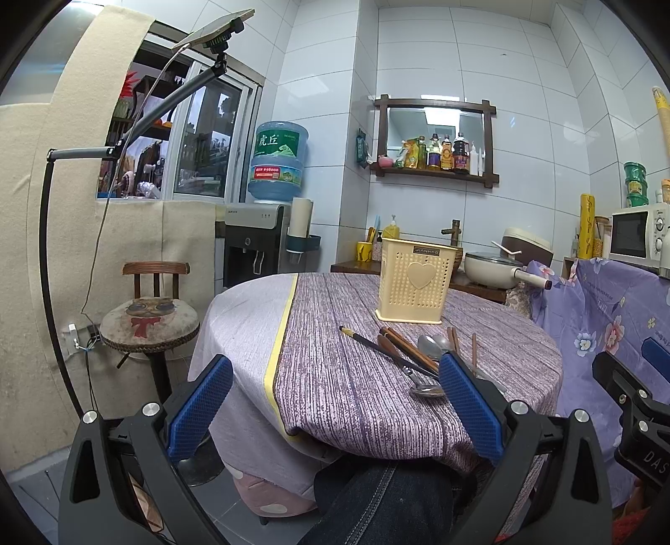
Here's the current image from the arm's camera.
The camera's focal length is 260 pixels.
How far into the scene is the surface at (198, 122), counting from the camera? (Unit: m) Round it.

0.91 m

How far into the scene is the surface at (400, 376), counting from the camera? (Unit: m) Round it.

0.29 m

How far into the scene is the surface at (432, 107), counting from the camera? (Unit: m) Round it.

1.26 m

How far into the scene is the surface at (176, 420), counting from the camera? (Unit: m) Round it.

0.06 m

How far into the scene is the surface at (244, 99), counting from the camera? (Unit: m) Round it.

1.07 m

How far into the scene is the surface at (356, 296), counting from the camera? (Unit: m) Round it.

0.64 m

